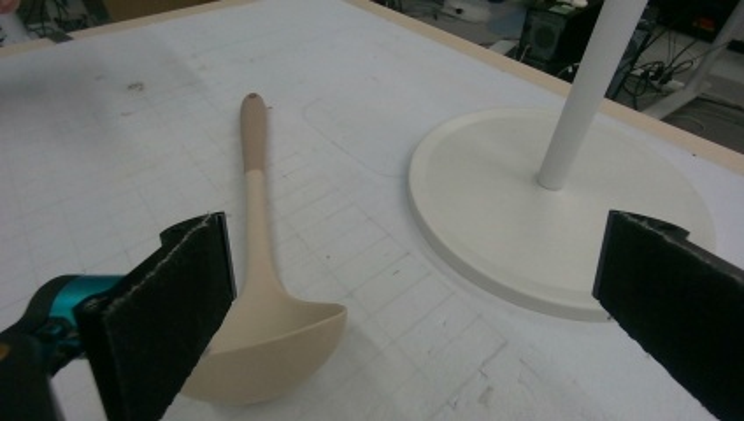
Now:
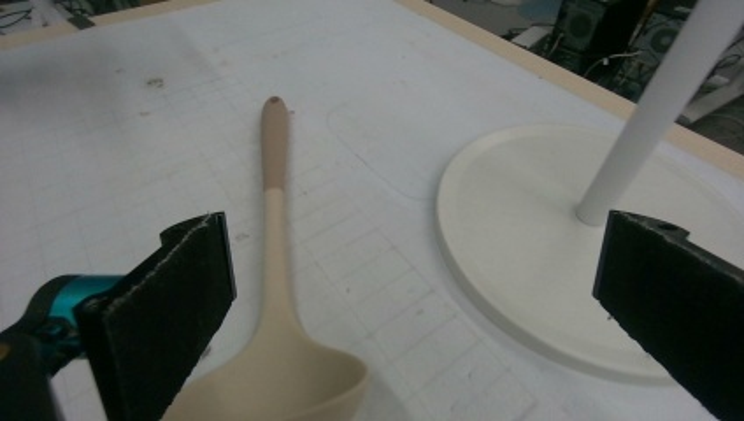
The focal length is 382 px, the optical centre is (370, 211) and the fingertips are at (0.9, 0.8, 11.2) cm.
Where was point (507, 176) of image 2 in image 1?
[474, 152]
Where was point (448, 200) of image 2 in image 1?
[419, 176]
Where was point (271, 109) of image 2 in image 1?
[249, 104]
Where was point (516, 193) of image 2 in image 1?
[482, 167]
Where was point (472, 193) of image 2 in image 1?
[441, 168]
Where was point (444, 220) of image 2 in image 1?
[416, 193]
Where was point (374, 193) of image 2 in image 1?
[350, 174]
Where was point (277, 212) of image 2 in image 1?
[258, 194]
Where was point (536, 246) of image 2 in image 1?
[502, 210]
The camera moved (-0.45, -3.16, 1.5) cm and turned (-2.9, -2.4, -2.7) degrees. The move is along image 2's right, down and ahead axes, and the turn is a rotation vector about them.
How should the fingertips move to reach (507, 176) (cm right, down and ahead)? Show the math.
Match in image 1: (474, 152)
Lens distortion: small
Corrected for the turn = (474, 152) rotated by (2.9, 2.4, 2.7) degrees = (496, 137)
Shift in y = 137 − 176 = -39 px
Pixels from centre = 137 − 211 = -74 px
Depth = (focal length × move down − pixels from centre × move ahead) / shift = (382 × (-3.16) − (-74) × 1.5) / (-39) = (-1207.12 − (-111)) / (-39) = -1096.12 / (-39) = 28.1 cm
Right of the camera = (x − centre x) × depth / focal length = (507 − 370) × 28.1 / 382 = 10.1 cm
Down from the camera = (y − centre y) × depth / focal length = (176 − 211) × 28.1 / 382 = -2.6 cm
From the fingertips = (right, down, depth) − fingertips = (10.1, -2.6, 28.1) − (0.9, 0.8, 11.2) = (9.2, -3.4, 16.9) cm
Between the fingers? no
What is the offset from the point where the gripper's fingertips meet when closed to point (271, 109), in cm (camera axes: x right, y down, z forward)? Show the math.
Match in image 1: (249, 104)
Lens distortion: small
Corrected for the turn = (249, 104) rotated by (2.9, 2.4, 2.7) degrees = (270, 79)
Shift in y = 79 − 109 = -30 px
Pixels from centre = 79 − 211 = -132 px
Depth = (focal length × move down − pixels from centre × move ahead) / shift = (382 × (-3.16) − (-132) × 1.5) / (-30) = (-1207.12 − (-198)) / (-30) = -1009.12 / (-30) = 33.6 cm
Right of the camera = (x − centre x) × depth / focal length = (271 − 370) × 33.6 / 382 = -8.7 cm
Down from the camera = (y − centre y) × depth / focal length = (109 − 211) × 33.6 / 382 = -9.0 cm
From the fingertips = (right, down, depth) − fingertips = (-8.7, -9.0, 33.6) − (0.9, 0.8, 11.2) = (-9.6, -9.8, 22.4) cm
Between the fingers? no
